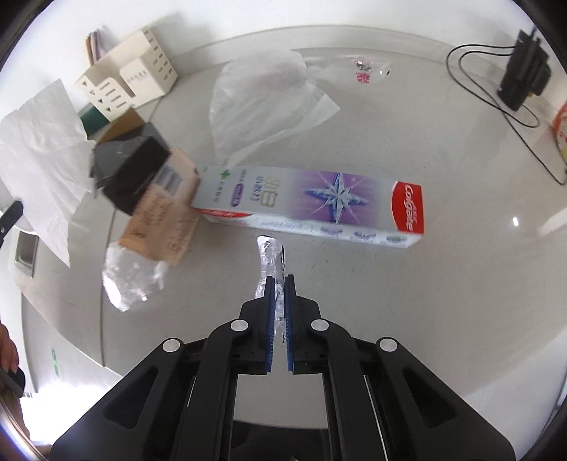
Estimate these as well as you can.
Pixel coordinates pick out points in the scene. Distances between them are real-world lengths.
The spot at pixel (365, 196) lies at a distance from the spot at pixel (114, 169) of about 22.4 centimetres.
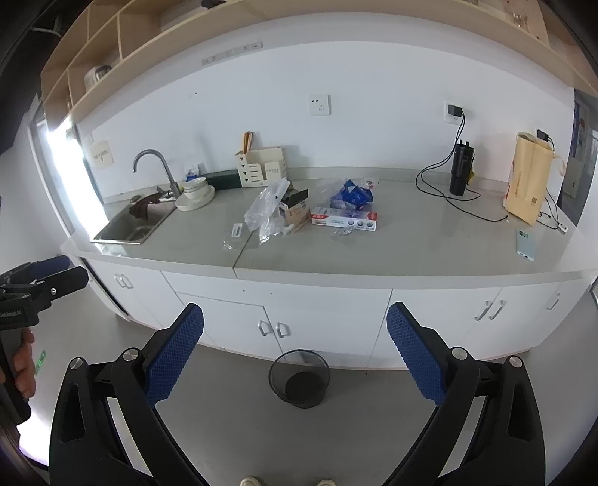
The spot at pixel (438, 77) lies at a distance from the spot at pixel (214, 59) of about 93.5 centimetres.
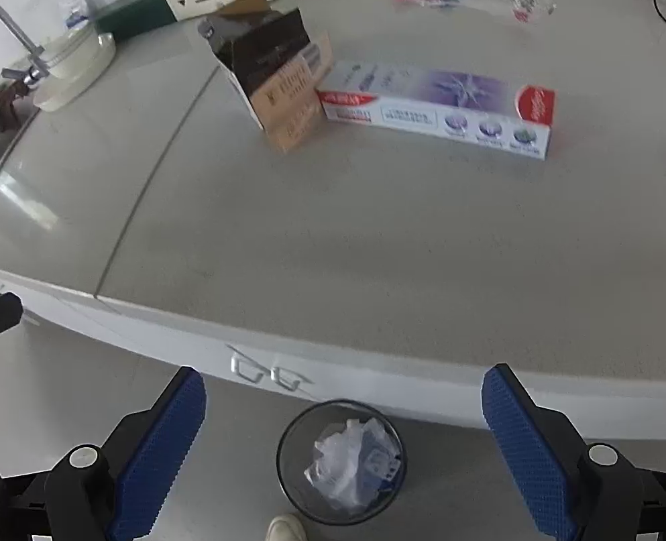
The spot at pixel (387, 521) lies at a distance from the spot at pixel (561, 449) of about 95.3 centimetres.
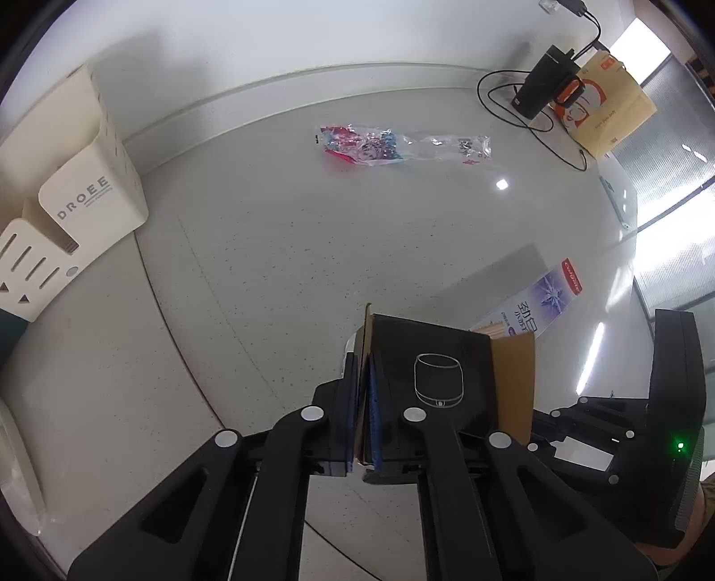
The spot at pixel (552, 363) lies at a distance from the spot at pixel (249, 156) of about 41.2 centimetres.
